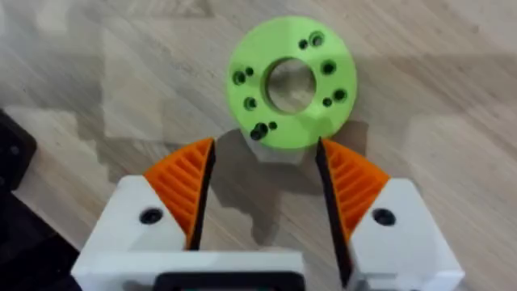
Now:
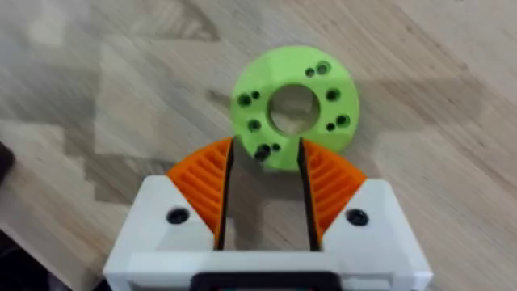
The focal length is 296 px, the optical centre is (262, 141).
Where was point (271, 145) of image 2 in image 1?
[268, 124]
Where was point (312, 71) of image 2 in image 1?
[306, 43]
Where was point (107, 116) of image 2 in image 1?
[113, 100]
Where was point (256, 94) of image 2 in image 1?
[250, 70]
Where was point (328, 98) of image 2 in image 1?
[323, 71]
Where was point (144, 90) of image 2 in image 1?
[145, 73]
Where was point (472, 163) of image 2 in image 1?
[484, 134]
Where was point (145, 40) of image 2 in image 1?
[142, 22]
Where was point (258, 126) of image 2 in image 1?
[254, 104]
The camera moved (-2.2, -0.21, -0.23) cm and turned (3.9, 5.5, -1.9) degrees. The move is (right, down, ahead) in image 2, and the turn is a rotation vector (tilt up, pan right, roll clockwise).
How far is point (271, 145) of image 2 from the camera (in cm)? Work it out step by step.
Same point in image 1: (268, 124)
Lens distortion: small
Without the rotation = (268, 124) rotated by (-3.9, -5.5, 1.9) degrees = (240, 144)
Shift in x = 240 - 271 = -31 px
Pixels from centre = 240 - 262 = -22 px
Depth = (focal length * move right - pixels from centre * move ahead) / shift = (296 * (-2.2) - (-22) * (-0.23)) / (-31) = (-651.2 - 5.06) / (-31) = -656.26 / (-31) = 21.2 cm
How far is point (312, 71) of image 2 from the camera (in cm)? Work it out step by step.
Same point in image 1: (306, 43)
Lens distortion: small
Without the rotation = (306, 43) rotated by (-3.9, -5.5, 1.9) degrees = (279, 67)
Shift in x = 279 - 312 = -33 px
Pixels from centre = 279 - 262 = 17 px
Depth = (focal length * move right - pixels from centre * move ahead) / shift = (296 * (-2.2) - 17 * (-0.23)) / (-33) = (-651.2 - (-3.91)) / (-33) = -647.29 / (-33) = 19.6 cm
